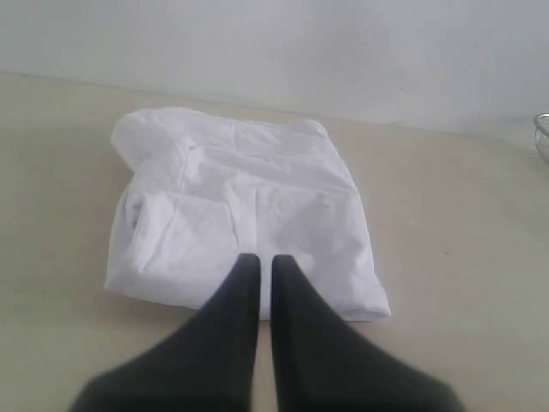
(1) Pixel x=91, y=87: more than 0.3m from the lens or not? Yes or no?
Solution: Yes
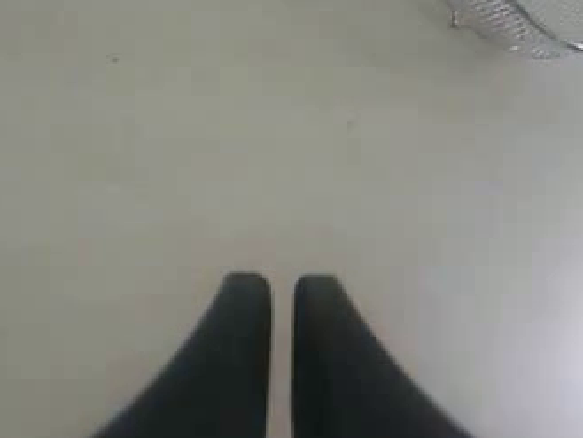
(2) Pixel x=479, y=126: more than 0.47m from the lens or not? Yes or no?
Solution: Yes
